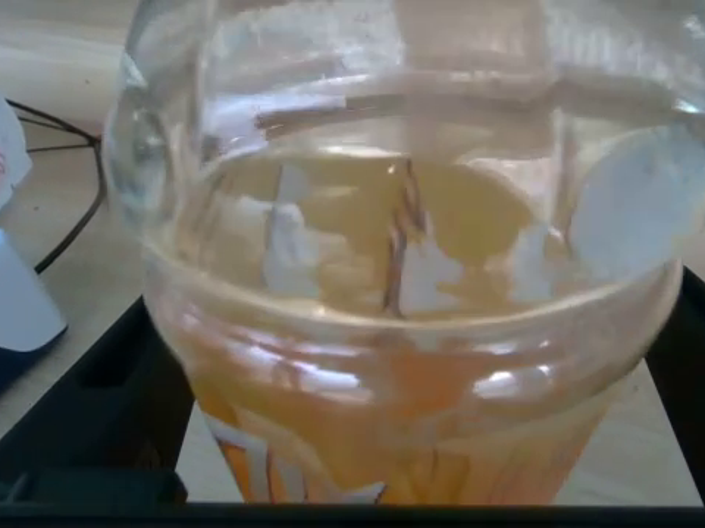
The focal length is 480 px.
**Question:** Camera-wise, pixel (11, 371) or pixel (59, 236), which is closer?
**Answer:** Pixel (11, 371).

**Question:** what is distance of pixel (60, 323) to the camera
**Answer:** 289 millimeters.

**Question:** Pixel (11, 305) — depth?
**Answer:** 257 millimeters.

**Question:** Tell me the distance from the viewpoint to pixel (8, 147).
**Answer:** 414 millimeters.

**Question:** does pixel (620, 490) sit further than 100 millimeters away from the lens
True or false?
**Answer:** True.

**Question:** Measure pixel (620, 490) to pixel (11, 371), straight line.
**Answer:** 304 millimeters.

